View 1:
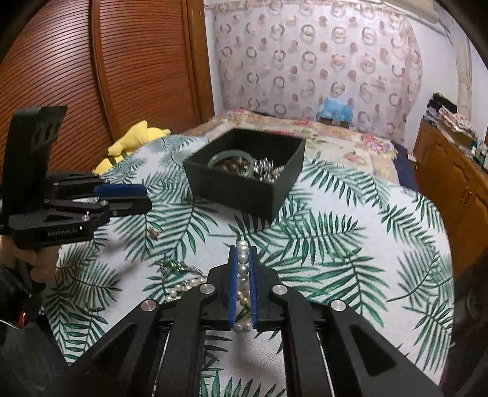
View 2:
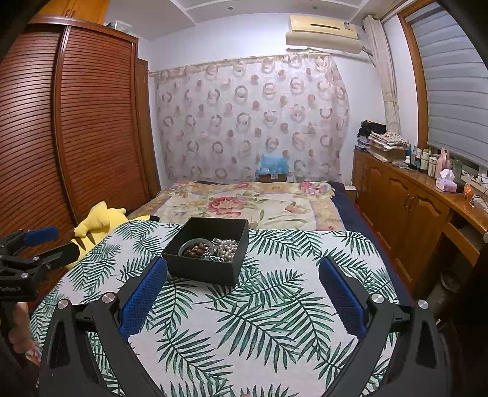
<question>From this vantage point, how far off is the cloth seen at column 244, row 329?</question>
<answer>Around 21.8 centimeters</answer>
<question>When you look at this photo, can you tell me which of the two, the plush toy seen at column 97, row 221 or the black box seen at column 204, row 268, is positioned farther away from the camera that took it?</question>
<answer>The plush toy</answer>
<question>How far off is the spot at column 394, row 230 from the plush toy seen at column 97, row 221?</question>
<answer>Around 188.6 centimeters</answer>
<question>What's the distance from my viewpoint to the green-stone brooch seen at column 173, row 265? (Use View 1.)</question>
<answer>Around 18.6 centimeters</answer>
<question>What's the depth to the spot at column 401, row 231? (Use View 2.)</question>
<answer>Around 101.4 centimeters</answer>
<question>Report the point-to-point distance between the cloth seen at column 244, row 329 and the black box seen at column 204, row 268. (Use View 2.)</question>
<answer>Around 11.4 centimeters</answer>
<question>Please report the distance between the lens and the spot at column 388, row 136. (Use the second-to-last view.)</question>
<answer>Around 142.6 centimeters</answer>
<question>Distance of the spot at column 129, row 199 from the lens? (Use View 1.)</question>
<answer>Around 15.3 centimeters</answer>
